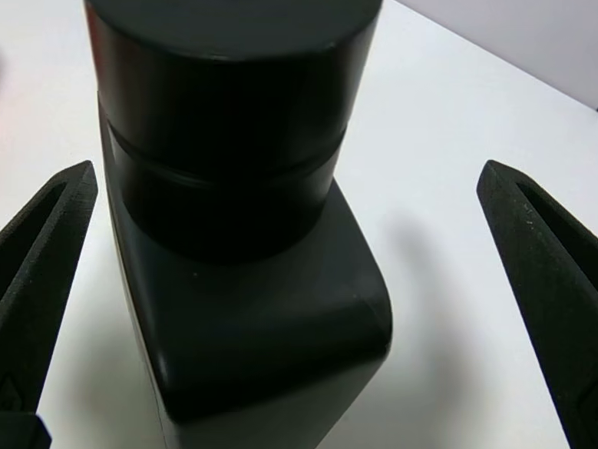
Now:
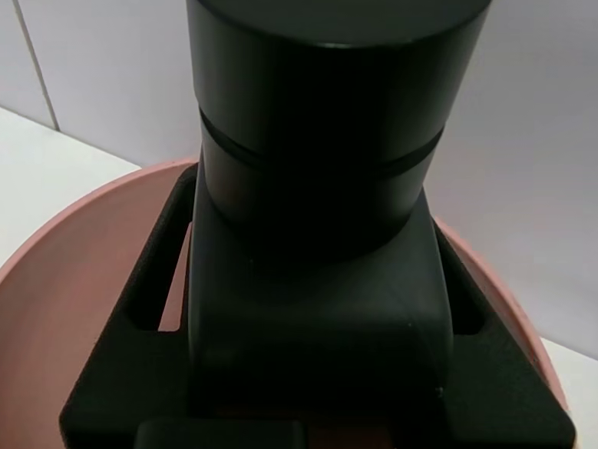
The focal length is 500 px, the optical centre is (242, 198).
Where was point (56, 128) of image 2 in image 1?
[594, 109]
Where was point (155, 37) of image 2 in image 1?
out of view
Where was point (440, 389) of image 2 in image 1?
on the gripper
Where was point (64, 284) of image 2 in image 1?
out of view
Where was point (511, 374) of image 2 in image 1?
on the gripper
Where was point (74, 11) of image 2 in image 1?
out of view
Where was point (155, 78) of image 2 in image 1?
out of view
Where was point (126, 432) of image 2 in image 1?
on the gripper
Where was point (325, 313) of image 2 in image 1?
on the gripper
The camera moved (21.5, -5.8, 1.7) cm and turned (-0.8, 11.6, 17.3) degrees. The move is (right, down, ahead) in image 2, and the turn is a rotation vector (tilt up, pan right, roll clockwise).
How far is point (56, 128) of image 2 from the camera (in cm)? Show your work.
Same point in image 1: (594, 109)
Lens distortion: small
Corrected for the turn = (594, 109) rotated by (0.8, -11.6, -17.3) degrees = (425, 35)
Parallax in x = 425 - 56 = 369 px
Pixels from centre = 425 - 242 = 183 px
Depth = (focal length × move right - pixels from centre × move ahead) / parallax = (500 × 21.5 - 183 × 1.7) / 369 = (10750 - 311.1) / 369 = 10438.9 / 369 = 28.3 cm
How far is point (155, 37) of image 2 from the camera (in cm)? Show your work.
Same point in image 1: out of view, so can't triangulate
Depth by eye ≈ 19.5 cm
